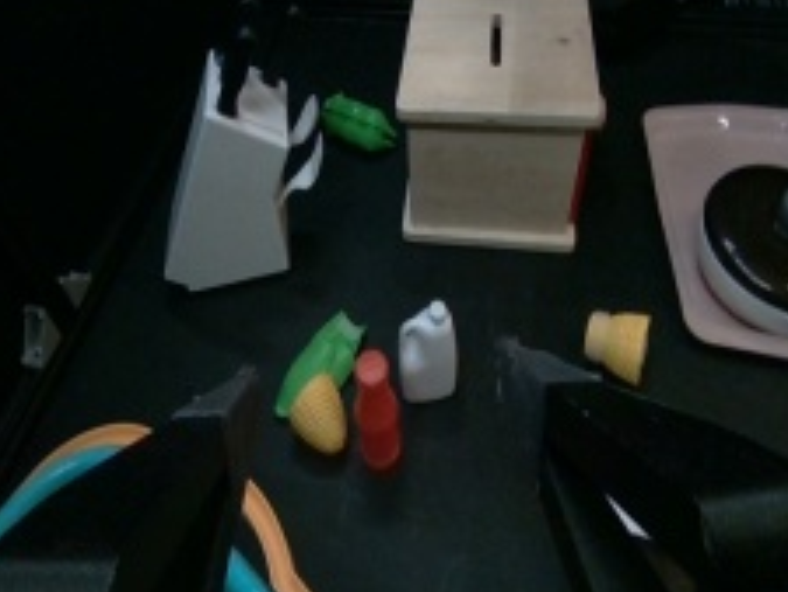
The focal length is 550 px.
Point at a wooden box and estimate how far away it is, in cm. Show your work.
Location: (499, 103)
Edge pixels: (401, 115), (600, 115)
Size in pixels = 600 - 401 = 199 px
True size ≈ 13.3 cm
Depth = focal length * true size / size in pixels = 550 * 13.3 / 199 = 36.8 cm
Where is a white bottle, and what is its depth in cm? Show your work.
Location: (429, 352)
Edge pixels: (401, 352), (457, 352)
Size in pixels = 457 - 401 = 56 px
True size ≈ 3.5 cm
Depth = focal length * true size / size in pixels = 550 * 3.5 / 56 = 34.4 cm
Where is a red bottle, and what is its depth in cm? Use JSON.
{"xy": [376, 411], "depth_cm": 31.1}
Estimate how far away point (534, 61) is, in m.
0.395
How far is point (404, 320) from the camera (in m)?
0.403
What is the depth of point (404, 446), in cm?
34.7
